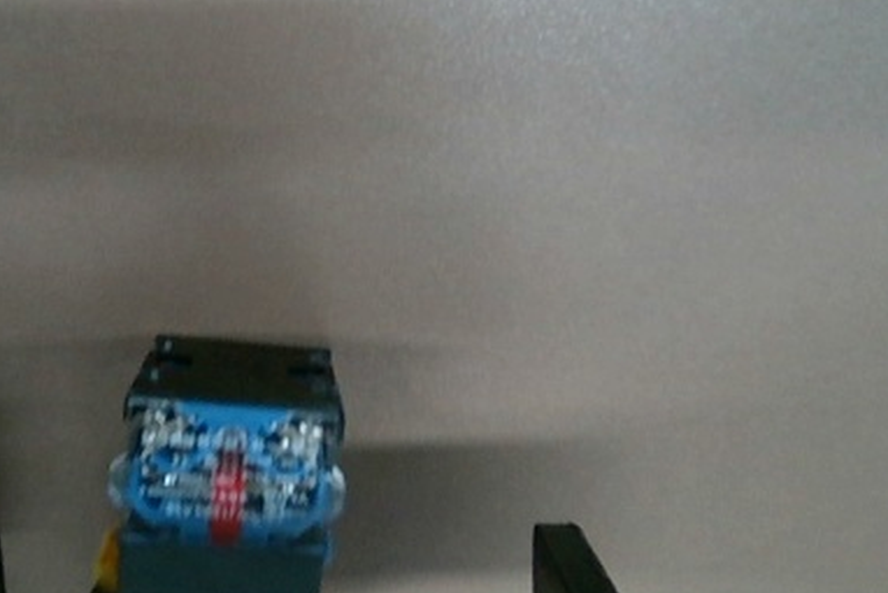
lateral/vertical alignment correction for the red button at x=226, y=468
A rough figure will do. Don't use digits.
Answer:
One centimetre left; two centimetres up
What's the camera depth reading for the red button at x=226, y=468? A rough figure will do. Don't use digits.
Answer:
Fourteen centimetres
